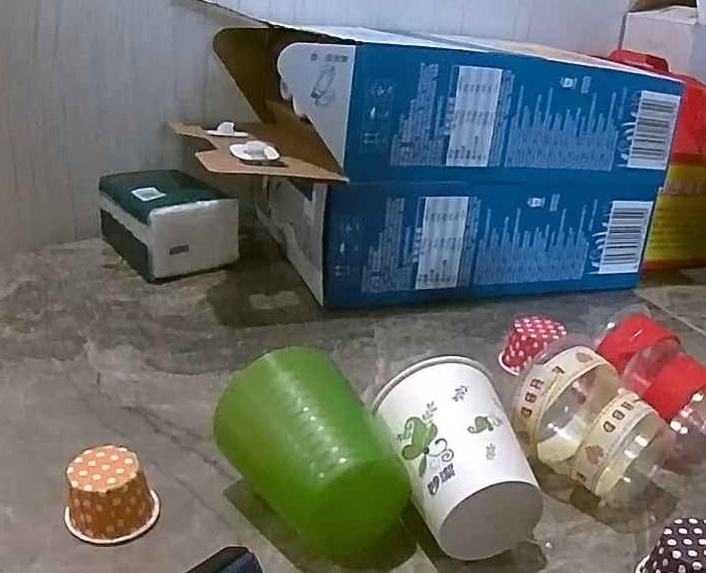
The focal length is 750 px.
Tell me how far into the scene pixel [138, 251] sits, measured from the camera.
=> Pixel [138, 251] sits about 62 centimeters away.
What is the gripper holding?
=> Nothing
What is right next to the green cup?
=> A white paper cup with a leafy design is next to the green cup.
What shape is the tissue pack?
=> The tissue pack is a rectangular block.
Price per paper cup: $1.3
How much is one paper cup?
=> $1.3 per cup
